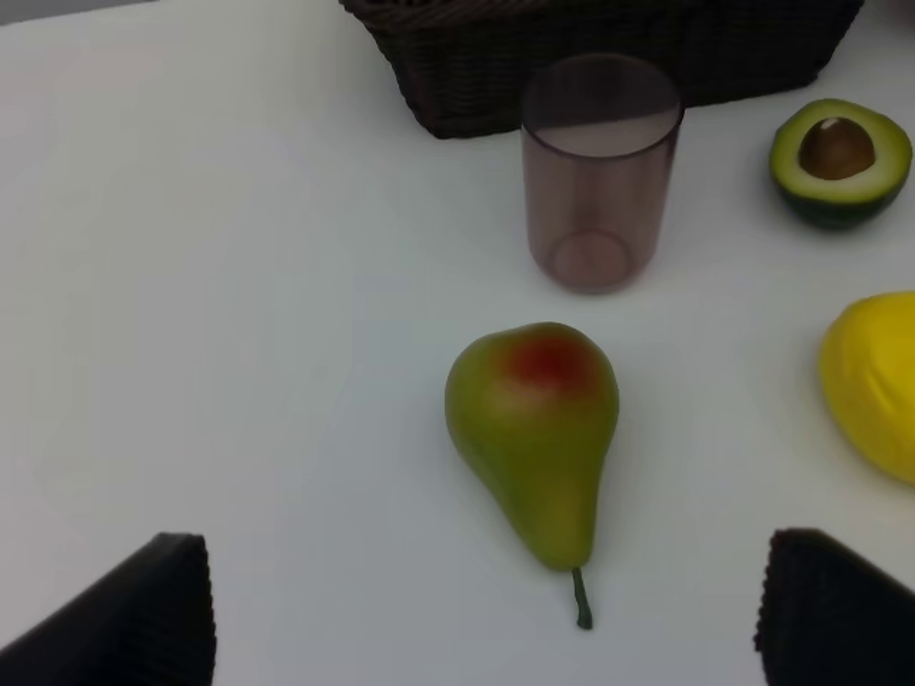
In the pointing direction, the distance still to close between the jaws and the pear near x=536, y=436 is 7.5 inches.
The arm's lateral step to align the jaws with the pear near x=536, y=436 is 1.0 inches to the right.
